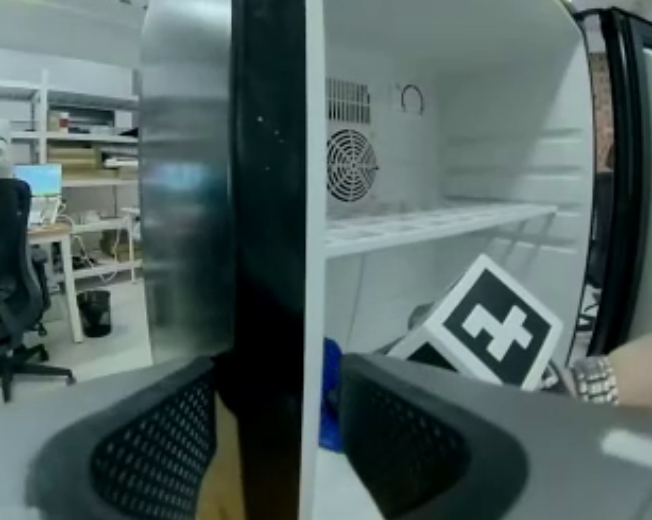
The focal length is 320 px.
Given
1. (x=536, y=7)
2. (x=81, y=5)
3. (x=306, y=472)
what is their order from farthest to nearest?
(x=81, y=5), (x=536, y=7), (x=306, y=472)

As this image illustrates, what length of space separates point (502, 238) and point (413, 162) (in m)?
0.151

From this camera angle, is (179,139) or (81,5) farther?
(81,5)

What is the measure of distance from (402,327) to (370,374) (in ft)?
1.337

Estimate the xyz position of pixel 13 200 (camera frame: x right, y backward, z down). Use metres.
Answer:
(-1.175, -0.864, -0.173)

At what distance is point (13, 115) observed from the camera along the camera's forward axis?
6.813ft

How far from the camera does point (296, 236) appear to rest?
3.32 inches

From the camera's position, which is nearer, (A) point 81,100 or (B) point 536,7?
(B) point 536,7

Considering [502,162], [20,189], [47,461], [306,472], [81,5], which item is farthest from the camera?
[81,5]

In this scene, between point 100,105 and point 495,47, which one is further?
point 100,105

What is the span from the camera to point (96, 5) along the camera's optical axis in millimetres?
2029

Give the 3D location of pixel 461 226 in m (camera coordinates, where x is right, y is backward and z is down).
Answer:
(0.091, -0.210, -0.020)

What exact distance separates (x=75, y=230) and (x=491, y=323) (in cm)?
332.0

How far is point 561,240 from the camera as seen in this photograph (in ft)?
1.114

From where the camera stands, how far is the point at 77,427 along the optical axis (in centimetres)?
5.1

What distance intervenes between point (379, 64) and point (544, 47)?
19.7 centimetres

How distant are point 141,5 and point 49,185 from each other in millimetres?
2278

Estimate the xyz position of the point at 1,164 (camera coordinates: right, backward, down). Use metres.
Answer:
(-1.142, -0.755, -0.288)

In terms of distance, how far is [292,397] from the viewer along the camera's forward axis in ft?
0.338

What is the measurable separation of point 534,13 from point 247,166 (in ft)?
1.078

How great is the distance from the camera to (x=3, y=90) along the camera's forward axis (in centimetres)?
169.2

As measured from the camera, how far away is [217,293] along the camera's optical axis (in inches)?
3.71

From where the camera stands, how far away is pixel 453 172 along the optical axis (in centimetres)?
43.1
